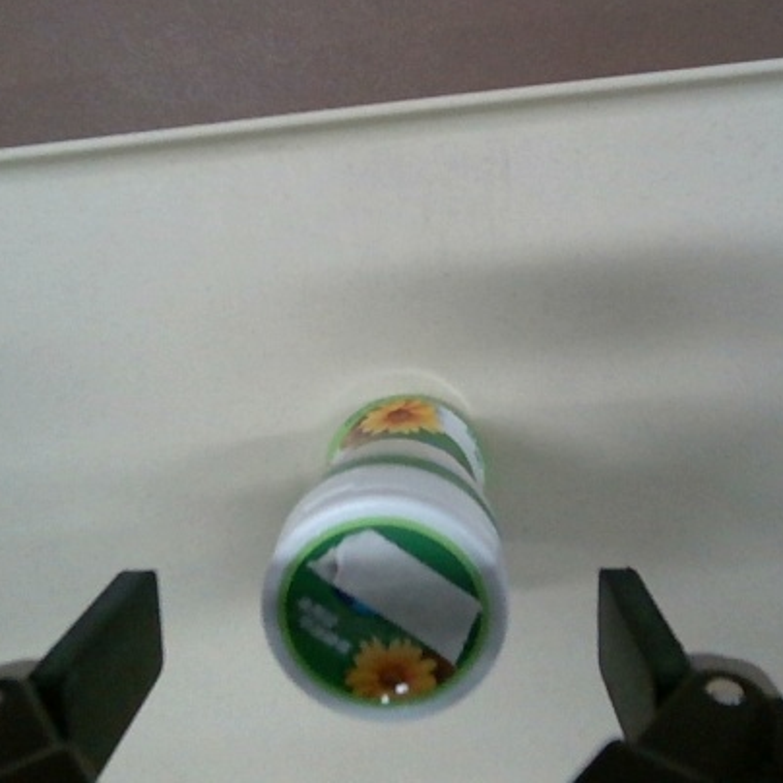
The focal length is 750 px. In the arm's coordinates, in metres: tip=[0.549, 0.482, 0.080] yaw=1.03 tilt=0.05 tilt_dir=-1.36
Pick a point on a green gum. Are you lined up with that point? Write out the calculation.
Green gum: pixel (384, 599)
Where the gripper would land: (382, 575)
Gap right in the picture: about 0.001 m
Gap up in the picture: about -0.005 m
Picture right, in the arm's axes = (cos(yaw), sin(yaw)) = (cos(1.03), sin(1.03)) = (0.515, 0.857)
Picture up, in the arm's axes = (-sin(yaw), cos(yaw)) = (-0.857, 0.515)
Move = gap right * picture right + gap up * picture up = 0.001 * (0.515, 0.857) + (-0.005) * (-0.857, 0.515) = (0.005, -0.002) m
New position = tip + move = (0.549, 0.482) + (0.005, -0.002) = (0.554, 0.480) m
Distance to move = sqrt(0.005^2 + (-0.002)^2) = 0.005 m
Lined up (within 0.02 m)? 0.005 < 0.02, so yes
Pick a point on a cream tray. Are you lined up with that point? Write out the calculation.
Cream tray: pixel (731, 299)
Where the gripper would land: (382, 575)
Gap right in the picture: about 0.101 m
Gap up in the picture: about 0.043 m
Picture right, in the arm's axes = (cos(yaw), sin(yaw)) = (cos(1.03), sin(1.03)) = (0.515, 0.857)
Picture up, in the arm's axes = (-sin(yaw), cos(yaw)) = (-0.857, 0.515)
Move = gap right * picture right + gap up * picture up = 0.101 * (0.515, 0.857) + 0.043 * (-0.857, 0.515) = (0.015, 0.109) m
New position = tip + move = (0.549, 0.482) + (0.015, 0.109) = (0.564, 0.591) m
Distance to move = sqrt(0.015^2 + 0.109^2) = 0.110 m
Lined up (within 0.02 m)? 0.110 >= 0.02, so no
